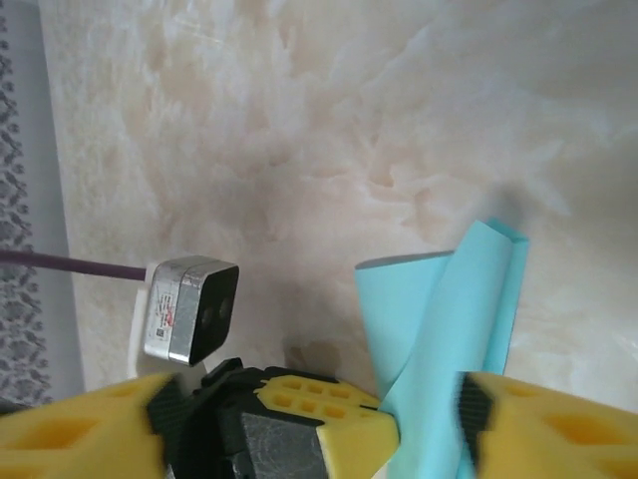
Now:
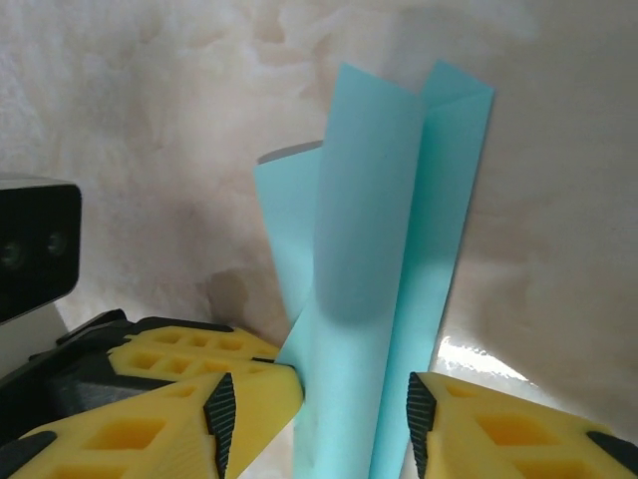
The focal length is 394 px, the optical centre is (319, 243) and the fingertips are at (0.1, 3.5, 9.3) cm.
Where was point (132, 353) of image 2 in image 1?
[272, 394]
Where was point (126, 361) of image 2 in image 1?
[270, 400]
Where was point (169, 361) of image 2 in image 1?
[300, 402]
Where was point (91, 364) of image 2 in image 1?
[245, 400]
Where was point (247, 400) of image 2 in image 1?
[361, 439]
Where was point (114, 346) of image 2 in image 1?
[256, 388]
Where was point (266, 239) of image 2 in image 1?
[363, 320]
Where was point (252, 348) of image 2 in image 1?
[357, 398]
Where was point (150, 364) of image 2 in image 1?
[287, 404]
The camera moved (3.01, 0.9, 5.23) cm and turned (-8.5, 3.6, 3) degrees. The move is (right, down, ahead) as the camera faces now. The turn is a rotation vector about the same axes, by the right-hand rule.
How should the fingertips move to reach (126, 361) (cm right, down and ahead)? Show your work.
Same point in image 1: (270, 400)
Lens distortion: small
Corrected for the turn = (270, 400) rotated by (8.5, -3.6, -3) degrees = (254, 340)
Shift in x = 254 - 126 = 128 px
Pixels from centre = 254 - 319 = -65 px
Depth = (focal length * move right - pixels from centre * move ahead) / shift = (394 * 3.01 - (-65) * 5.23) / 128 = (1185.94 - (-339.95)) / 128 = 1525.89 / 128 = 11.9 cm
Right of the camera = (x - centre x) * depth / focal length = (126 - 319) * 11.9 / 394 = -5.8 cm
Down from the camera = (y - centre y) * depth / focal length = (361 - 243) * 11.9 / 394 = 3.6 cm
From the fingertips = (right, down, depth) - fingertips = (-5.8, 3.6, 11.9) - (0.1, 3.5, 9.3) = (-5.9, 0.1, 2.6) cm
Is that point where the fingertips would close? no
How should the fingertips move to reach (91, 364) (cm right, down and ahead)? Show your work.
Same point in image 1: (245, 400)
Lens distortion: small
Corrected for the turn = (245, 400) rotated by (8.5, -3.6, -3) degrees = (230, 341)
Shift in x = 230 - 91 = 139 px
Pixels from centre = 230 - 319 = -89 px
Depth = (focal length * move right - pixels from centre * move ahead) / shift = (394 * 3.01 - (-89) * 5.23) / 139 = (1185.94 - (-465.47)) / 139 = 1651.41 / 139 = 11.9 cm
Right of the camera = (x - centre x) * depth / focal length = (91 - 319) * 11.9 / 394 = -6.9 cm
Down from the camera = (y - centre y) * depth / focal length = (364 - 243) * 11.9 / 394 = 3.7 cm
From the fingertips = (right, down, depth) - fingertips = (-6.9, 3.7, 11.9) - (0.1, 3.5, 9.3) = (-7.0, 0.2, 2.6) cm
Is that point where the fingertips would close? no
